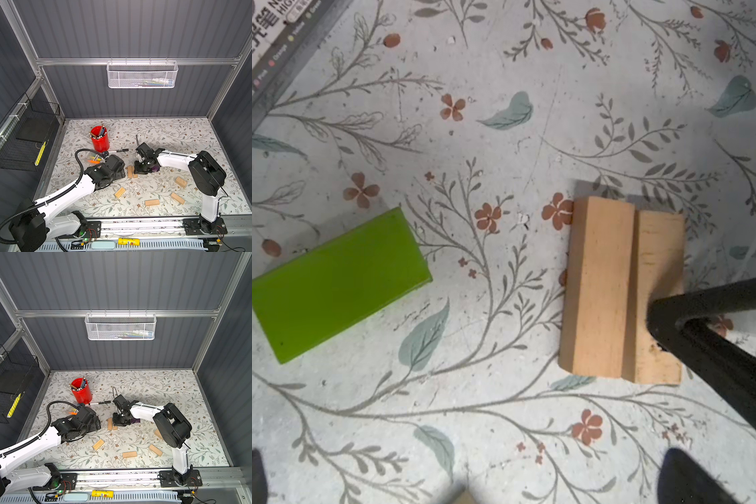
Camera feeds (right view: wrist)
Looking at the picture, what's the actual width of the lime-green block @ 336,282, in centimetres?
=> 2.9 centimetres.
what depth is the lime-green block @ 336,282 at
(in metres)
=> 0.163 metres.
